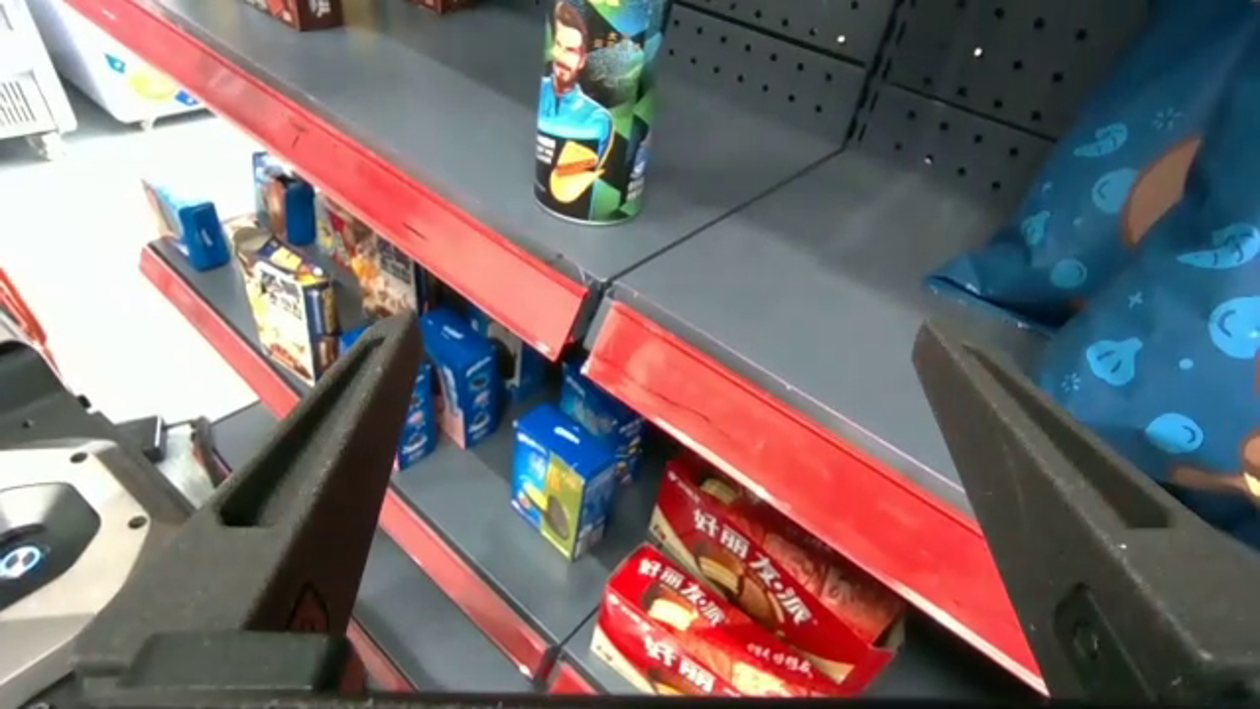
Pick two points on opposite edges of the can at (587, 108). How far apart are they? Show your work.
Real size: about 6.1 cm
Edge pixels: (537, 104), (653, 115)
Size in the image = sqrt((653 - 537)^2 + (115 - 104)^2) = 117 px
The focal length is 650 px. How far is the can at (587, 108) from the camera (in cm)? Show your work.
Distance from the camera = focal length * real size / size in the image = 650 * 6.1 / 117 = 33.9 cm
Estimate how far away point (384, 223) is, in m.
0.404
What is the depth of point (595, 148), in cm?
34.1
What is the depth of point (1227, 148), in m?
0.237
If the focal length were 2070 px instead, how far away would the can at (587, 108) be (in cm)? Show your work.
Distance from the camera = focal length * real size / size in the image = 2070 * 6.1 / 117 = 107.9 cm
